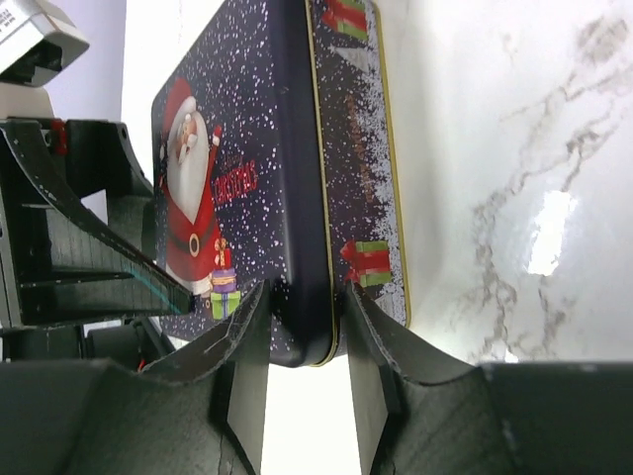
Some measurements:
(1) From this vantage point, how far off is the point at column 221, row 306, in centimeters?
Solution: It's roughly 18.2 cm from the lens.
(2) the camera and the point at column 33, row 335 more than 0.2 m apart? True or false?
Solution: true
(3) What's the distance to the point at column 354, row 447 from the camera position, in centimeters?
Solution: The depth is 7.1 cm.
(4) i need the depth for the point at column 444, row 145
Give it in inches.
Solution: I'd estimate 6.2 in.
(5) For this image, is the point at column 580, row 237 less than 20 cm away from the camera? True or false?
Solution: true
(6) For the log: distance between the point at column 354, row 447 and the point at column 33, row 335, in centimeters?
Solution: Roughly 45.4 cm in a straight line.
